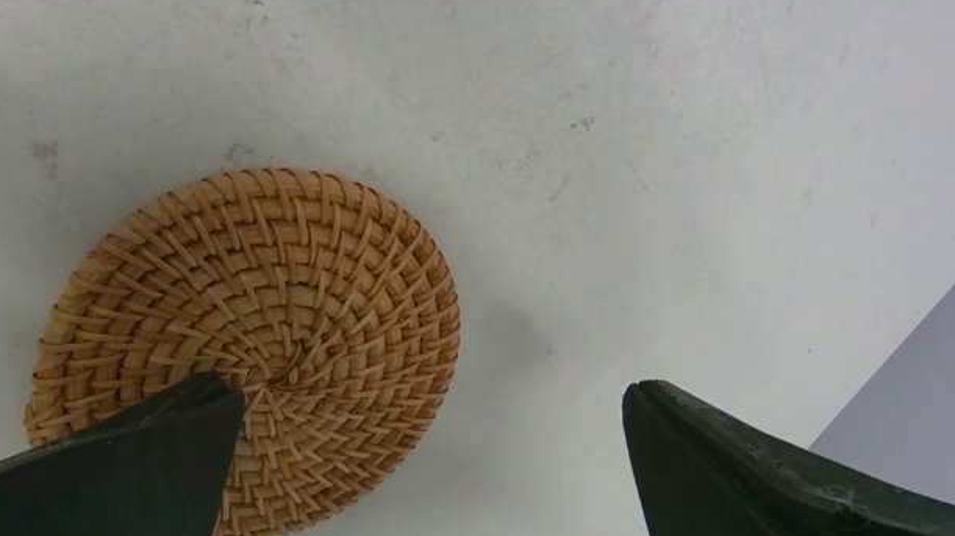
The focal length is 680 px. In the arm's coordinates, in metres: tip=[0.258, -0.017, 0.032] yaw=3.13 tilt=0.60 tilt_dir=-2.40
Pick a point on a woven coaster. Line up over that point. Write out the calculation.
Woven coaster: pixel (268, 282)
Where the gripper would land: (387, 342)
Gap right in the picture ≈ -0.027 m
Gap up in the picture ≈ 0.022 m
Picture right, in the arm's axes = (cos(yaw), sin(yaw)) = (cos(3.13), sin(3.13)) = (-1.000, 0.012)
Picture up, in the arm's axes = (-sin(yaw), cos(yaw)) = (-0.012, -1.000)
Move = gap right × picture right + gap up × picture up = -0.027 × (-1.000, 0.012) + 0.022 × (-0.012, -1.000) = (0.027, -0.022) m
New position = tip + move = (0.258, -0.017) + (0.027, -0.022) = (0.285, -0.039) m
Distance to move = √(0.027² + (-0.022)²) = 0.035 m
Lined up to begin with (within 0.02 m)? 0.035 ≥ 0.02, so no
